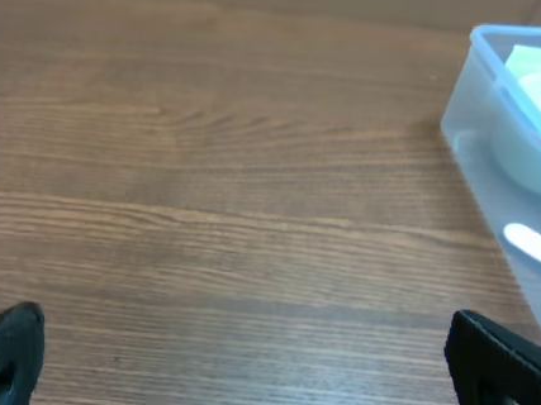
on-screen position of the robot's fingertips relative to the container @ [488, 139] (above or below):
Below.
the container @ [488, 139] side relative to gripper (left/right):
Right.
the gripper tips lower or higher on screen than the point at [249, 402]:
Higher.
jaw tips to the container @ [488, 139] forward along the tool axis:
0.234 m.
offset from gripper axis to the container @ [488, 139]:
Right: 0.189 m, down: 0.042 m.
